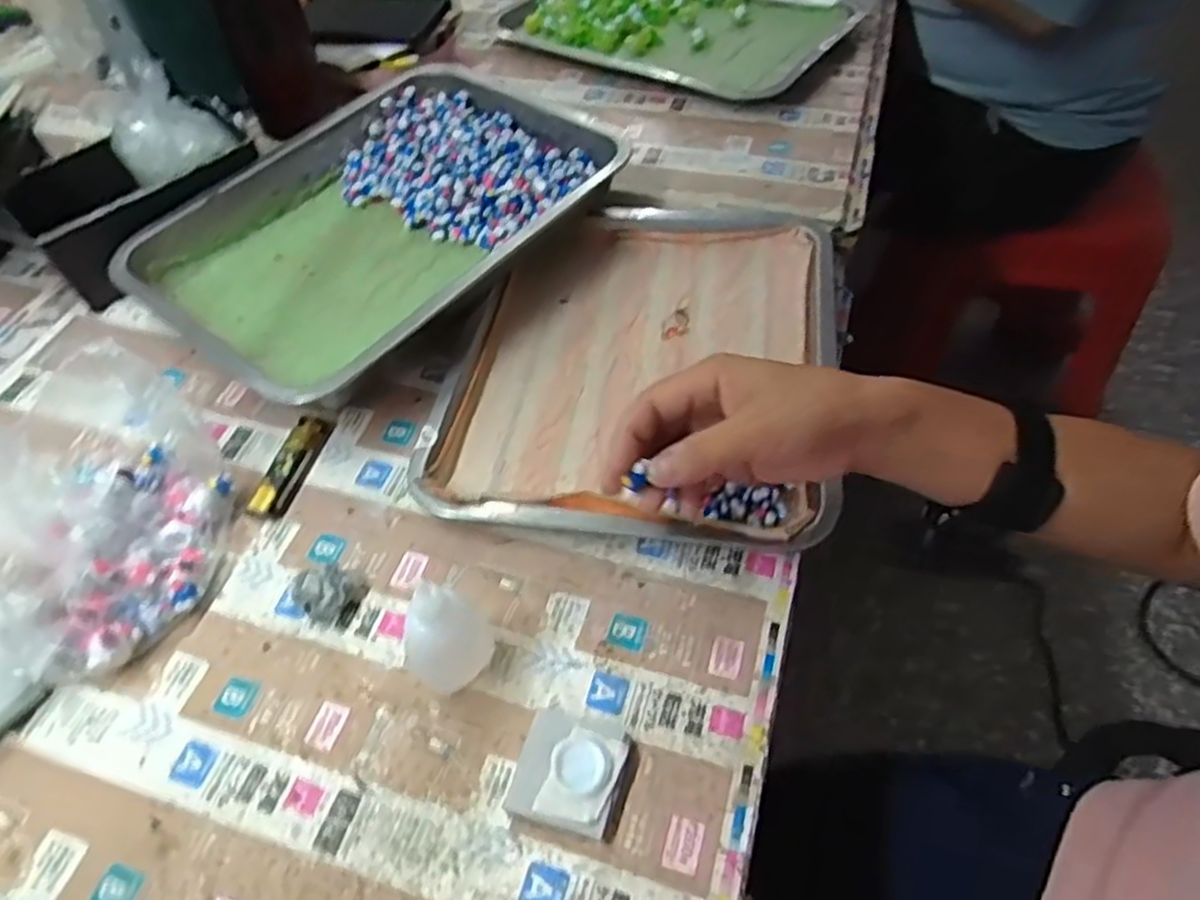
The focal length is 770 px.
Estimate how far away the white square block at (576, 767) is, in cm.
37.4
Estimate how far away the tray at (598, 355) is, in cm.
54.3
